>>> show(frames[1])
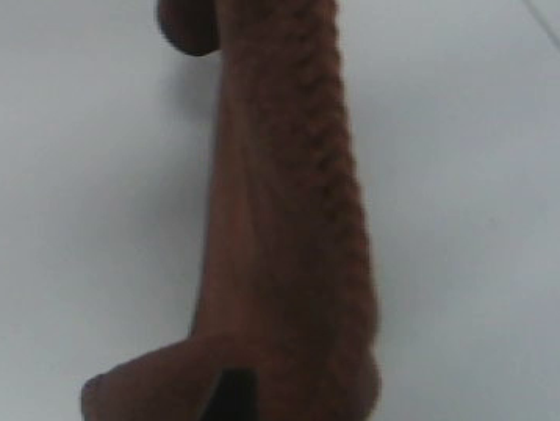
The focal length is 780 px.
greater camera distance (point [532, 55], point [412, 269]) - point [532, 55]
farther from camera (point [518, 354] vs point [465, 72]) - point [465, 72]
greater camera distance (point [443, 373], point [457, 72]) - point [457, 72]
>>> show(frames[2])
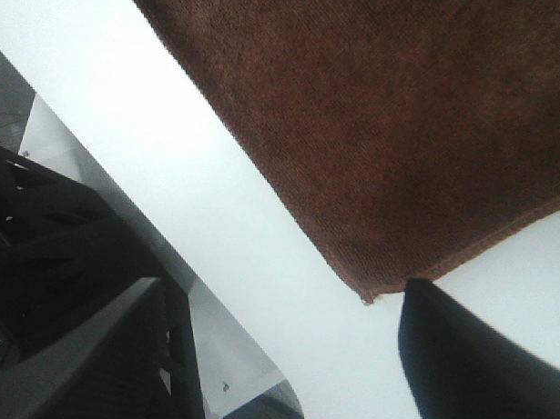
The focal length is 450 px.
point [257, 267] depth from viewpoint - 6.5 in
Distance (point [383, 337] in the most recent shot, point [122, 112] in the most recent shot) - 4.8 in
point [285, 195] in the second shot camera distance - 5.7 in
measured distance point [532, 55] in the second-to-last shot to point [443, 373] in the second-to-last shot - 8.3 in
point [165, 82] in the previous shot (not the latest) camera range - 15.5 in
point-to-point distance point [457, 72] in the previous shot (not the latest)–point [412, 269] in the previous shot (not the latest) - 5.2 in
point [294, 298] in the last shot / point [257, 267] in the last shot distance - 0.7 in
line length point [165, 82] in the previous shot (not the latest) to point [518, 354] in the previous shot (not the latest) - 8.4 in
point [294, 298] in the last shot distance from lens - 6.5 in
